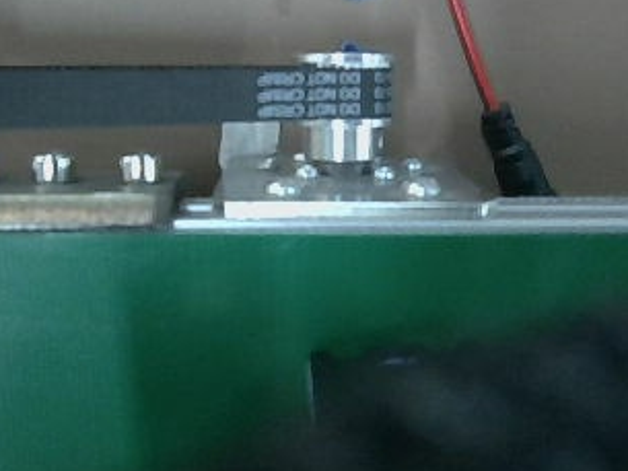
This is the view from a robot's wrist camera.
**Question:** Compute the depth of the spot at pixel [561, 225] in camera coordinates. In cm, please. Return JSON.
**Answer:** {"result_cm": 16.1}

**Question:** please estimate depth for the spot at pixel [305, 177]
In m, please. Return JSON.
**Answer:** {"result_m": 0.183}

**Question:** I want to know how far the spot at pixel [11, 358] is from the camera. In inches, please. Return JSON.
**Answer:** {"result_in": 6.3}

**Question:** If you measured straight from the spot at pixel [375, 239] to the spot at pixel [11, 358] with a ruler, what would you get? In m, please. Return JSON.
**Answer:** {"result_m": 0.064}

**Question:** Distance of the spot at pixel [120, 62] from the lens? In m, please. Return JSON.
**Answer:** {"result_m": 0.222}

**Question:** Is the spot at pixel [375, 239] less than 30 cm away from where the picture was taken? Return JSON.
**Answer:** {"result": true}

